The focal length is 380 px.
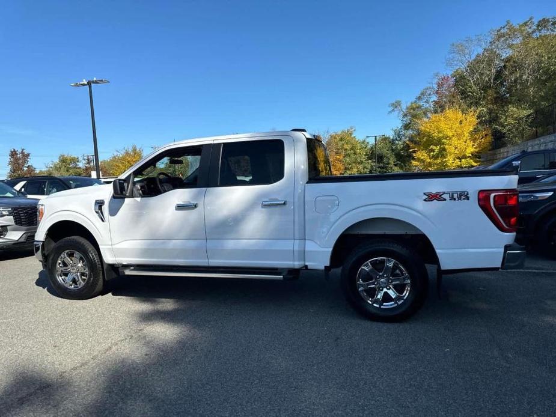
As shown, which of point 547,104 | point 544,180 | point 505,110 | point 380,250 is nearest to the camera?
point 380,250

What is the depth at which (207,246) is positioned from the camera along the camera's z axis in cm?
460

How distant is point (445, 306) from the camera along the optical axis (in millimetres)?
4586

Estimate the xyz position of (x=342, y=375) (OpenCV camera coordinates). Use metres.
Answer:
(0.52, 1.35, 3.11)

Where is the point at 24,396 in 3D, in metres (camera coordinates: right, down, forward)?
(-1.93, 1.43, 2.93)

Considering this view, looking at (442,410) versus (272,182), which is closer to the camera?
(442,410)

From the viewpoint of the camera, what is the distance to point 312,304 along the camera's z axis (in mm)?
4805

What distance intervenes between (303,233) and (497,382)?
86.6 inches

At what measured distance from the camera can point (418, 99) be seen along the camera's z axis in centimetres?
5106

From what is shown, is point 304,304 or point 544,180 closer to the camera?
point 304,304

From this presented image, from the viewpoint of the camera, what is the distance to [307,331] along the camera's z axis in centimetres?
400

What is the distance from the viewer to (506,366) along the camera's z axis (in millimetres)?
3166

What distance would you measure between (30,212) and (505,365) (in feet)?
28.7

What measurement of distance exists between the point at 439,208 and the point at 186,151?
3027mm

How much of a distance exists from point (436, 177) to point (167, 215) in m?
3.09

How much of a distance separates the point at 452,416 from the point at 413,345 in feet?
3.48

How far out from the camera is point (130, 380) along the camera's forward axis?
3117mm

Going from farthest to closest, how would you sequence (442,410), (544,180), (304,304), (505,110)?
(505,110) → (544,180) → (304,304) → (442,410)

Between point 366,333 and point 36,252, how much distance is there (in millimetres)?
4520

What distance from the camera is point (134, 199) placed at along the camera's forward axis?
15.8ft

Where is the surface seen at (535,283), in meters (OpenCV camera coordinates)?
(3.59, 1.04, 5.36)

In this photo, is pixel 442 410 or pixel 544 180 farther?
pixel 544 180

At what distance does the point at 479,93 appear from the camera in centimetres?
3866
